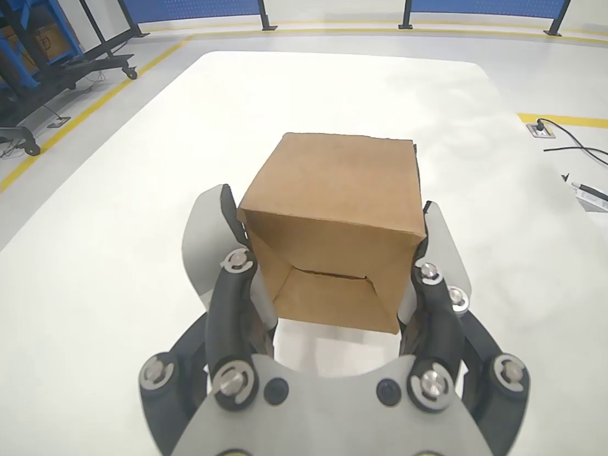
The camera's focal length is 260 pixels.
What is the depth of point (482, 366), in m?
0.070
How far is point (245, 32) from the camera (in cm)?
264.8
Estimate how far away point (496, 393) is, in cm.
6.2
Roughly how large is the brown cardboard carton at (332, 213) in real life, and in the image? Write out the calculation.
Real size ≈ 10.6 cm
Endpoints: (319, 322), (343, 135)
Apparent size = √((343 - 319)² + (322 - 135)²) = 189 px
